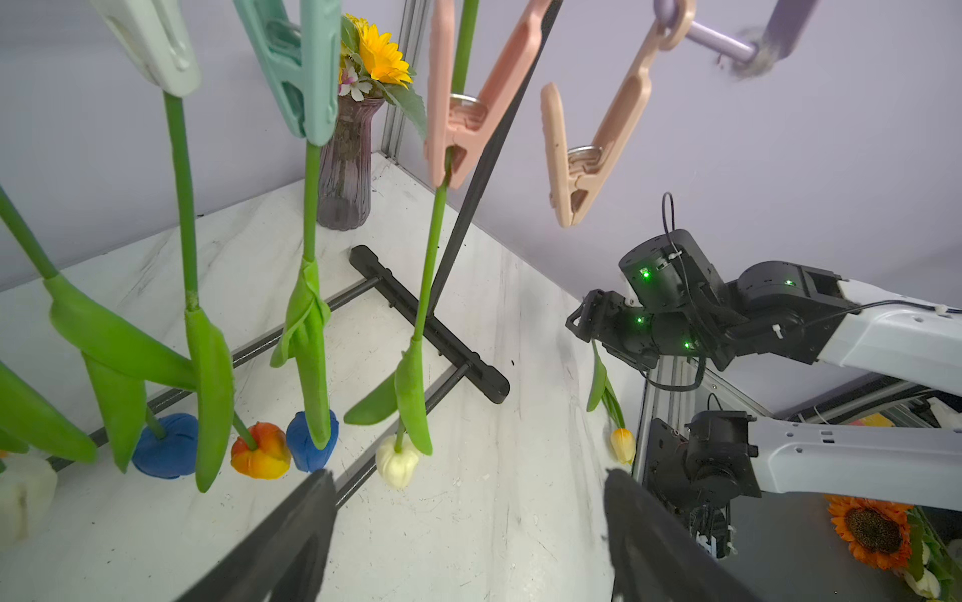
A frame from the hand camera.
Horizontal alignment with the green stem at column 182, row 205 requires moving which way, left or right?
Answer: Easy: left.
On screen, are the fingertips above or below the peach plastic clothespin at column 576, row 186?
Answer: In the picture, the fingertips are below the peach plastic clothespin at column 576, row 186.
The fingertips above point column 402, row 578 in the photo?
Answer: Yes.
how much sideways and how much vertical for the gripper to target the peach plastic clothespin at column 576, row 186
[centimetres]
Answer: Correction is 3.8 cm to the right and 6.6 cm up.
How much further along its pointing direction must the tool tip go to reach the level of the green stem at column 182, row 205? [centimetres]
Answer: 7.2 cm ahead.
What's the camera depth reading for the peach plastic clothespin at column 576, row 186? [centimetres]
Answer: I'd estimate 12.4 cm.
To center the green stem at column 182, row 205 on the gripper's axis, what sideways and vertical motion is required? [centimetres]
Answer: Aligning the claw with the green stem at column 182, row 205 in the tool frame takes 11.5 cm to the left and 5.8 cm up.
